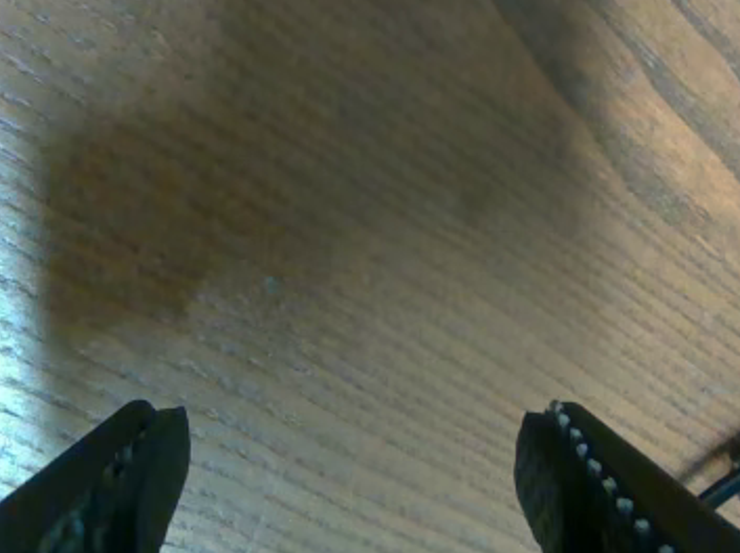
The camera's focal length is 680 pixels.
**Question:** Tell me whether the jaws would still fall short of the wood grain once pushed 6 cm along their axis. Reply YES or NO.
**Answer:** NO.

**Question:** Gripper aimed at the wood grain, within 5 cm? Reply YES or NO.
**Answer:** YES.

